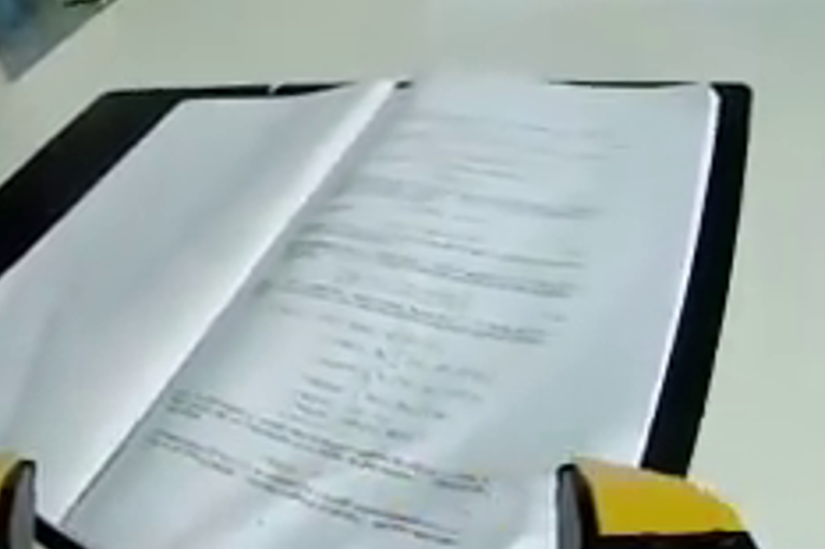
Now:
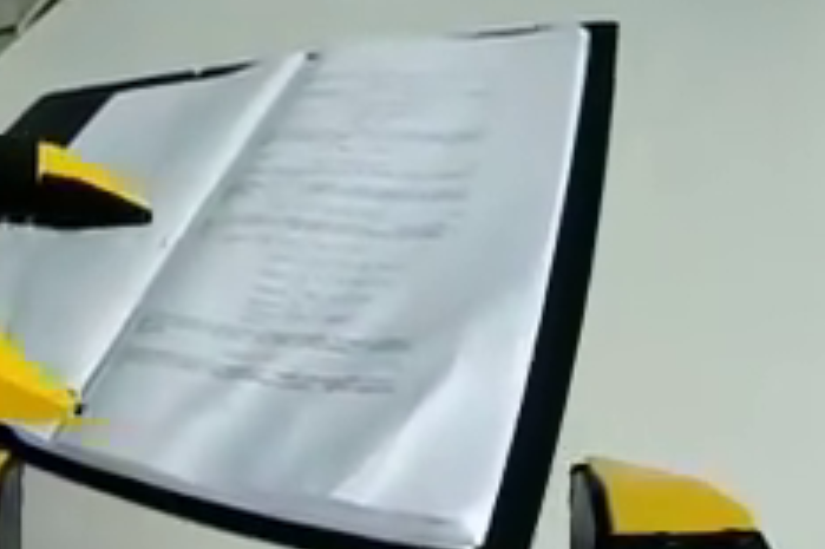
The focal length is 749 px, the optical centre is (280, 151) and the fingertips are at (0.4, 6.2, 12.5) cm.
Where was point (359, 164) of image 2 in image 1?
[446, 234]
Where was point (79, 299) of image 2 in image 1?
[110, 356]
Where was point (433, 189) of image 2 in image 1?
[532, 278]
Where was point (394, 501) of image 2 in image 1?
out of view
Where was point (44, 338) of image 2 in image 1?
[66, 397]
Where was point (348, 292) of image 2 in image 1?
[418, 401]
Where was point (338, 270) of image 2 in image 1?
[408, 371]
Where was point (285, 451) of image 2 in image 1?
out of view
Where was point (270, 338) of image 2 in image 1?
[321, 447]
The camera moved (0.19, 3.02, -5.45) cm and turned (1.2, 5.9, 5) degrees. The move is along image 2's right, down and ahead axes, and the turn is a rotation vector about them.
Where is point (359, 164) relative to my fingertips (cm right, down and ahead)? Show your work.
Same point in image 1: (446, 234)
Lens distortion: small
Corrected for the turn = (446, 234) rotated by (-1.2, -5.9, -5) degrees = (374, 237)
Disparity in y = 237 - 164 = 73 px
Pixels from centre = 237 - 151 = 86 px
Depth = (focal length · move down - pixels from centre · move ahead) / disparity = (749 · 3.02 - 86 · (-5.45)) / 73 = (2261.98 - (-468.7)) / 73 = 2730.68 / 73 = 37.4 cm
Right of the camera = (x - centre x) · depth / focal length = (359 - 280) · 37.4 / 749 = 3.9 cm
Down from the camera = (y - centre y) · depth / focal length = (164 - 151) · 37.4 / 749 = 0.6 cm
From the fingertips = (right, down, depth) - fingertips = (3.9, 0.6, 37.4) - (0.4, 6.2, 12.5) = (3.5, -5.6, 24.9) cm
Between the fingers? no
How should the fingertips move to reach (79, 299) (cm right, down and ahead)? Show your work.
Same point in image 1: (110, 356)
Lens distortion: small
Corrected for the turn = (110, 356) rotated by (-1.2, -5.9, -5) degrees = (46, 397)
Disparity in y = 397 - 299 = 98 px
Pixels from centre = 397 - 151 = 246 px
Depth = (focal length · move down - pixels from centre · move ahead) / disparity = (749 · 3.02 - 246 · (-5.45)) / 98 = (2261.98 - (-1340.7)) / 98 = 3602.68 / 98 = 36.8 cm
Right of the camera ≈ -10.2 cm
Down from the camera ≈ 7.5 cm
From the fingertips = (right, down, depth) - fingertips = (-10.2, 7.5, 36.8) - (0.4, 6.2, 12.5) = (-10.6, 1.3, 24.3) cm
Between the fingers? no
